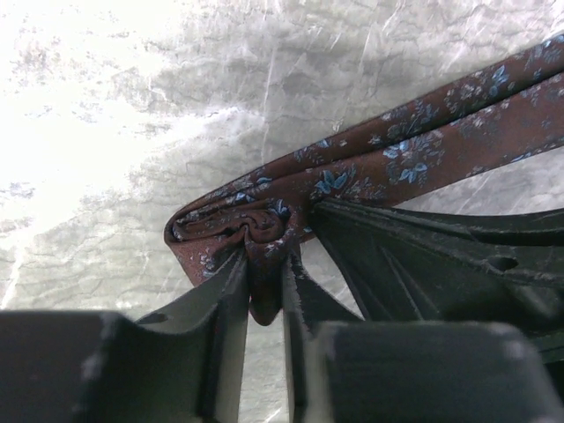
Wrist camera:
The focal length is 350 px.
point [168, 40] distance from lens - 13 centimetres.
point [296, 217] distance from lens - 15 centimetres.
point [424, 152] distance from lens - 16 centimetres.
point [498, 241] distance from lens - 12 centimetres.
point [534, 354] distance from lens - 3 centimetres.
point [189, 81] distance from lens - 13 centimetres.
